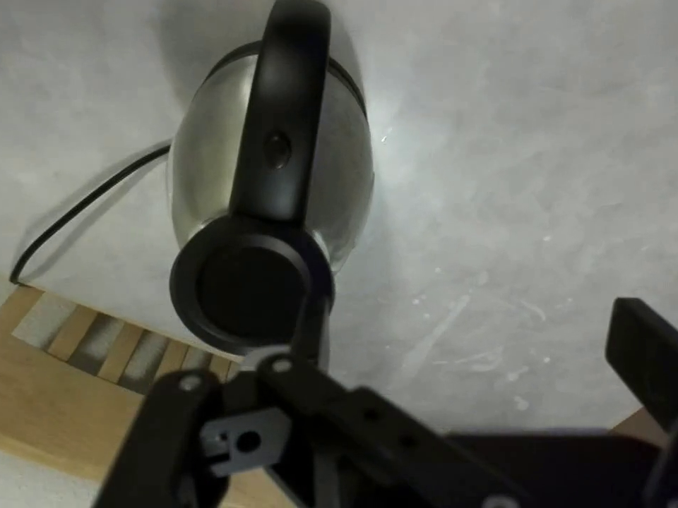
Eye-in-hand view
The range from the camera to the raised lid at pixel [248, 293] is 11.0 inches.
The distance from the camera to the kettle at pixel [343, 176] is 13.3 inches.
The distance from the camera to the spot at pixel [330, 127] is 13.3 inches.
The distance between the lens and the spot at pixel [44, 159] is 20.7 inches.
